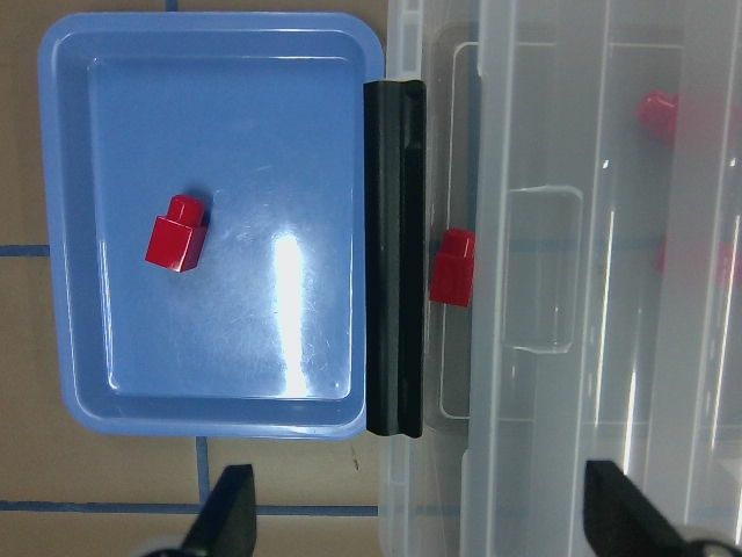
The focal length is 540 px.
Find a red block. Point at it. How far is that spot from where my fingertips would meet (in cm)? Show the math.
Where the fingertips would meet: pixel (415, 473), depth ~ 16.0 cm
Red block: pixel (179, 234), depth ~ 41.6 cm
Ahead = object depth - fingertip depth = 41.6 - 16.0 = 25.6 cm
Right of the fingertips ~ -16.3 cm
Down from the fingertips ~ -9.3 cm
Distance = sqrt(ahead**2 + right**2 + down**2) = sqrt(25.6**2 + (-16.3)**2 + (-9.3)**2) = 31.7 cm
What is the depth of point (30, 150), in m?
0.44
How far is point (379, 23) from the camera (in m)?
0.42
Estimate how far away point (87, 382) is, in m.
0.45
